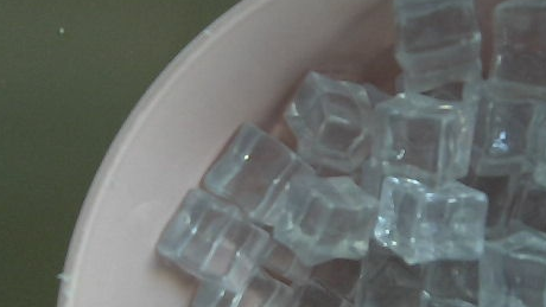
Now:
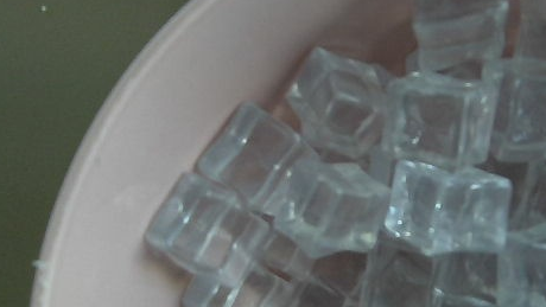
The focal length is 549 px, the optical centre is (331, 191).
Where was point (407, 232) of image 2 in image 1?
[393, 242]
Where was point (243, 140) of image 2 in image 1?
[245, 157]
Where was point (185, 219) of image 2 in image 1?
[193, 231]
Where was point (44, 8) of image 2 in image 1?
[62, 30]
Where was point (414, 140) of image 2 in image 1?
[399, 157]
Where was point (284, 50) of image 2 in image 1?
[281, 75]
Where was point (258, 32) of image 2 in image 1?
[256, 62]
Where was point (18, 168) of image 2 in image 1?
[40, 181]
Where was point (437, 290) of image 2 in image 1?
[425, 294]
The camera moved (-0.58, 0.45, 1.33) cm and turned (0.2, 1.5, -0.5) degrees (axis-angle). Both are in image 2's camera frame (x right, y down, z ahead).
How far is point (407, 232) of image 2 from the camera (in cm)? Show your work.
Match in image 1: (393, 242)
Lens distortion: small
With the camera's turn undone = (393, 242) rotated by (-0.2, -1.5, 0.5) degrees = (378, 244)
Parallax in x = 378 − 407 = -29 px
Pixels from centre = 378 − 331 = 47 px
Depth = (focal length × move right − pixels from centre × move ahead) ÷ parallax = (549 × (-0.58) − 47 × 1.33) ÷ (-29) = (-318.42 − 62.51) ÷ (-29) = -380.93 ÷ (-29) = 13.1 cm
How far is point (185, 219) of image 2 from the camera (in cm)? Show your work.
Match in image 1: (193, 231)
Lens distortion: small
With the camera's turn undone = (193, 231) rotated by (-0.2, -1.5, 0.5) degrees = (177, 232)
Parallax in y = 232 − 219 = 13 px
Pixels from centre = 232 − 191 = 41 px
Depth = (focal length × move down − pixels from centre × move ahead) ÷ parallax = (549 × 0.45 − 41 × 1.33) ÷ 13 = (247.05 − 54.53) ÷ 13 = 192.52 ÷ 13 = 14.8 cm
